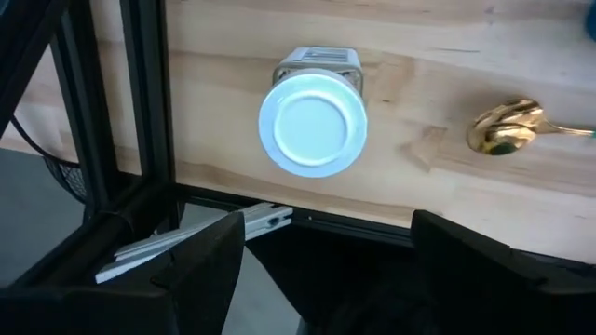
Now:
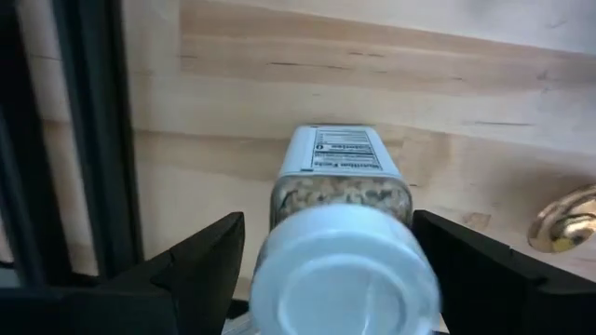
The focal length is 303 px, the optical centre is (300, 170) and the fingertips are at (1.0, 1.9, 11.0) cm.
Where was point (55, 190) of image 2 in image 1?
[106, 100]
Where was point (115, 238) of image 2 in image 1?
[154, 137]
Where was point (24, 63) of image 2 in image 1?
out of view
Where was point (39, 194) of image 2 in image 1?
[96, 100]
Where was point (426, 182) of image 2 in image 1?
[395, 99]
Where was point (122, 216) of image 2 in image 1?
[160, 119]
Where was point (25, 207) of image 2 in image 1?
[87, 110]
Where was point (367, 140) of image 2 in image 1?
[345, 53]
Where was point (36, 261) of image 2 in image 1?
[95, 156]
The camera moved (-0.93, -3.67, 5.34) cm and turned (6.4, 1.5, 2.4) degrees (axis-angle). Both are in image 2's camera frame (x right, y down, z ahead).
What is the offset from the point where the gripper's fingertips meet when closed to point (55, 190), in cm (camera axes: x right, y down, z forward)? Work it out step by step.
Same point in image 1: (106, 100)
Lens distortion: small
With the camera's turn undone = (106, 100) rotated by (-6.4, -1.5, -2.4) degrees = (96, 142)
Shift in y = 142 - 190 = -48 px
Pixels from centre = 142 - 170 = -28 px
Depth = (focal length * move down - pixels from centre * move ahead) / shift = (303 * (-3.67) - (-28) * 5.34) / (-48) = (-1112.01 - (-149.52)) / (-48) = -962.49 / (-48) = 20.1 cm
Right of the camera ≈ -16.5 cm
Down from the camera ≈ 1.3 cm
Offset = (right, down, depth) - fingertips = (-16.5, 1.3, 20.1) - (1.0, 1.9, 11.0) = (-17.5, -0.6, 9.1) cm
Between the fingers? no
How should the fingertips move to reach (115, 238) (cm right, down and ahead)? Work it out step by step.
Same point in image 1: (154, 137)
Lens distortion: small
With the camera's turn undone = (154, 137) rotated by (-6.4, -1.5, -2.4) degrees = (144, 177)
Shift in y = 177 - 238 = -61 px
Pixels from centre = 177 - 170 = 7 px
Depth = (focal length * move down - pixels from centre * move ahead) / shift = (303 * (-3.67) - 7 * 5.34) / (-61) = (-1112.01 - 37.38) / (-61) = -1149.39 / (-61) = 18.8 cm
Right of the camera ≈ -11.6 cm
Down from the camera ≈ 4.3 cm
Offset = (right, down, depth) - fingertips = (-11.6, 4.3, 18.8) - (1.0, 1.9, 11.0) = (-12.6, 2.4, 7.8) cm
Between the fingers? no
